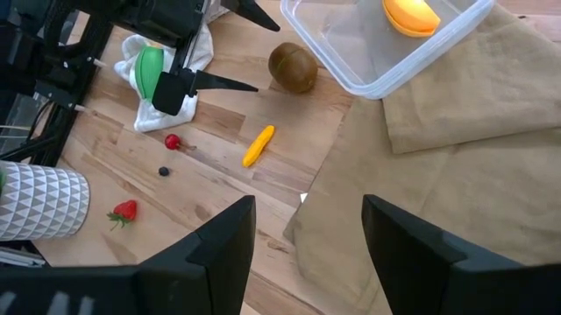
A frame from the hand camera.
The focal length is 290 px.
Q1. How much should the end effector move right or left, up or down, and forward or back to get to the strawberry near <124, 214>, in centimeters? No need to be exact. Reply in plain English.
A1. The strawberry near <124, 214> is 27 cm left, 19 cm down and 30 cm forward.

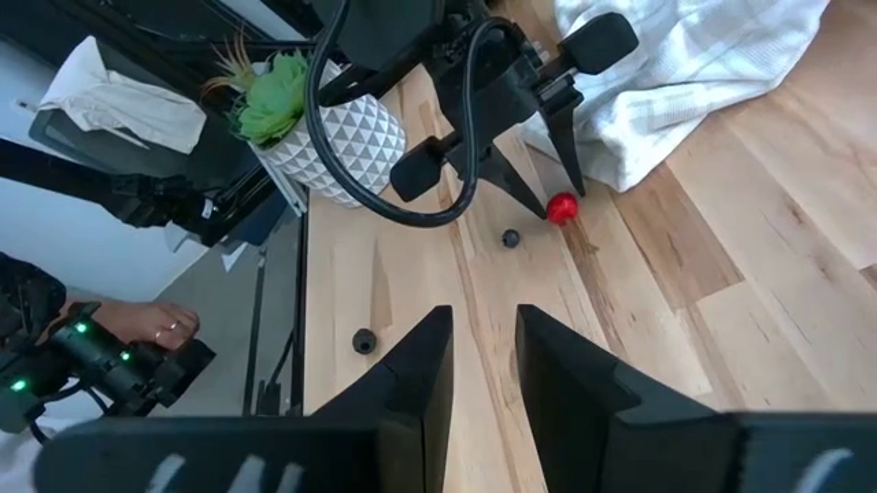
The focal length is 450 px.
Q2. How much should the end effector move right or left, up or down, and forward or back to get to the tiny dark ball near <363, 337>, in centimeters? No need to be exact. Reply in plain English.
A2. The tiny dark ball near <363, 337> is 9 cm left, 18 cm down and 27 cm forward.

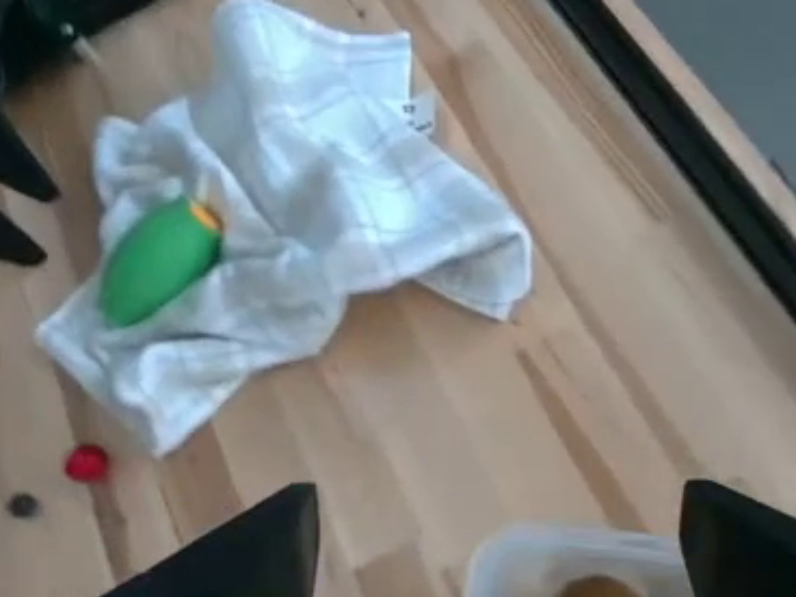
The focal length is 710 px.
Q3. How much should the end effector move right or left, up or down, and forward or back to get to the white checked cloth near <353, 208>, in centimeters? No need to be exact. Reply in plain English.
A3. The white checked cloth is 6 cm left, 2 cm up and 29 cm forward.

